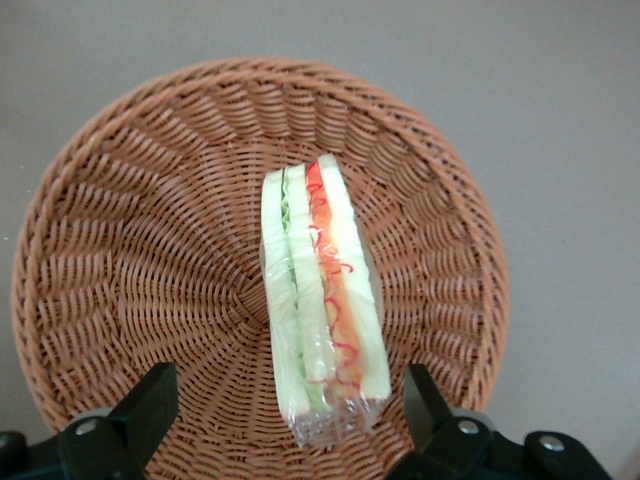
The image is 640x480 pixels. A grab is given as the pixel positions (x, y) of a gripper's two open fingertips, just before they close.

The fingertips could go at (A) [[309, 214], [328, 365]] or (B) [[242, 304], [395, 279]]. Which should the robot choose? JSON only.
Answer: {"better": "B", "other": "finger_hits_object"}

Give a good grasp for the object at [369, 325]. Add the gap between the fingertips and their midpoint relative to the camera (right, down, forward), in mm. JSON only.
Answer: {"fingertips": [[242, 312], [396, 275]], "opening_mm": 75, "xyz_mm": [-2, 23, 182]}

